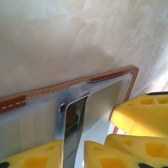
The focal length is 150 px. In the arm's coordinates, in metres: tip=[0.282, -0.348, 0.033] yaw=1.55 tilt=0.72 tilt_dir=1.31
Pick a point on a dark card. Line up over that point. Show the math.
Dark card: at (76, 125)
Spot straight below the gripper: (65, 139)
Gap right in the picture ≈ 0.009 m
Gap up in the picture ≈ 0.005 m
Picture right, in the arm's axes = (cos(yaw), sin(yaw)) = (cos(1.55), sin(1.55)) = (0.021, 1.000)
Picture up, in the arm's axes = (-sin(yaw), cos(yaw)) = (-1.000, 0.021)
Move = gap right * picture right + gap up * picture up = 0.009 * (0.021, 1.000) + 0.005 * (-1.000, 0.021) = (-0.005, 0.009) m
Target = tip + move = (0.282, -0.348) + (-0.005, 0.009) = (0.277, -0.339) m
Length of the move = sqrt((-0.005)^2 + 0.009^2) = 0.010 m
Lined up already (within 0.02 m)? 0.010 < 0.02, so yes
